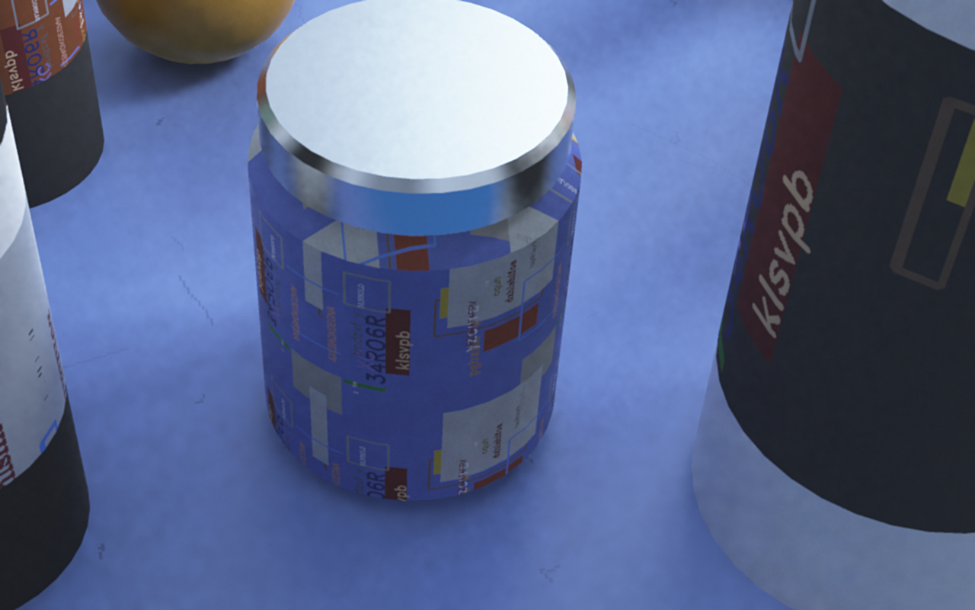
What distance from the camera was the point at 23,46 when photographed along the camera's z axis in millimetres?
402

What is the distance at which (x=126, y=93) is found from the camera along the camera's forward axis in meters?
0.47

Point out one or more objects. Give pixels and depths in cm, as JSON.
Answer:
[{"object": "jar", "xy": [413, 242], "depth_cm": 30.9}]

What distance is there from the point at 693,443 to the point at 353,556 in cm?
9.1

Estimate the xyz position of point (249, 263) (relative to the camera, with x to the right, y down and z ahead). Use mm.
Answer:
(-66, -11, 425)

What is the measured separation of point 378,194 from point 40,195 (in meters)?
0.17

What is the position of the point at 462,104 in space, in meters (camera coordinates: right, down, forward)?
(-0.005, -0.041, 0.316)

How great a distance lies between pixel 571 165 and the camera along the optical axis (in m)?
0.33

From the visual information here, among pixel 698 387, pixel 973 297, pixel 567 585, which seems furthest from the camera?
pixel 698 387

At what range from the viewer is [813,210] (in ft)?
0.94

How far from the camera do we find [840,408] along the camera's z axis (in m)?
0.31

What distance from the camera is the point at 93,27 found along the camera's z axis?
0.50m

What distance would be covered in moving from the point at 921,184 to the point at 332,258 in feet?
0.38

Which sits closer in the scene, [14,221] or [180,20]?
[14,221]

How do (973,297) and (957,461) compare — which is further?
(957,461)

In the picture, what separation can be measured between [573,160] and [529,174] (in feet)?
0.09

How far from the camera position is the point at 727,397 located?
0.34m

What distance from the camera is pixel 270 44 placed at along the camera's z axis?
497 mm
